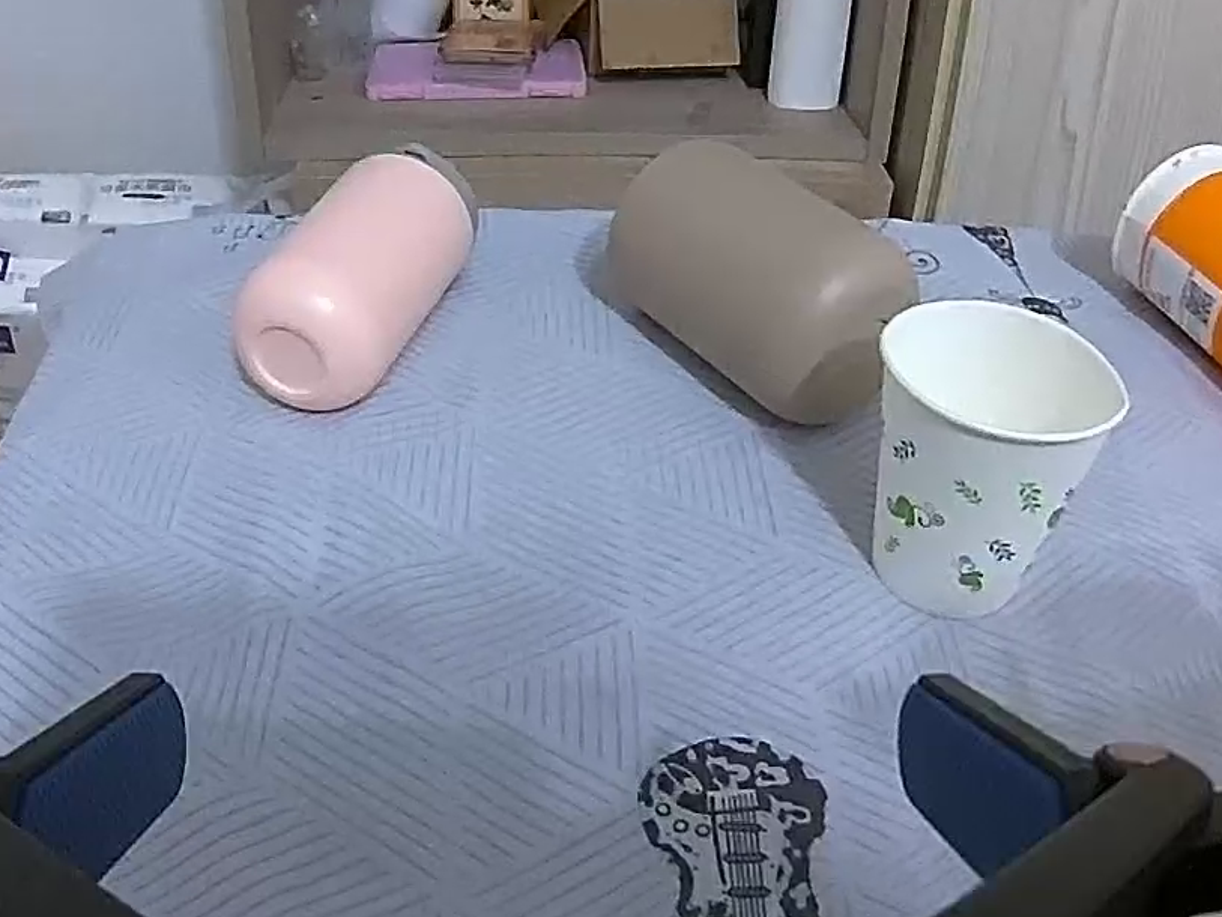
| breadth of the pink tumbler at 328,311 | 5.9 cm |
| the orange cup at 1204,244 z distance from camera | 42.4 cm |
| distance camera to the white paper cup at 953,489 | 30.1 cm |
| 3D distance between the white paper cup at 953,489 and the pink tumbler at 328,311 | 21.0 cm |
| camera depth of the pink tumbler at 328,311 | 37.7 cm |
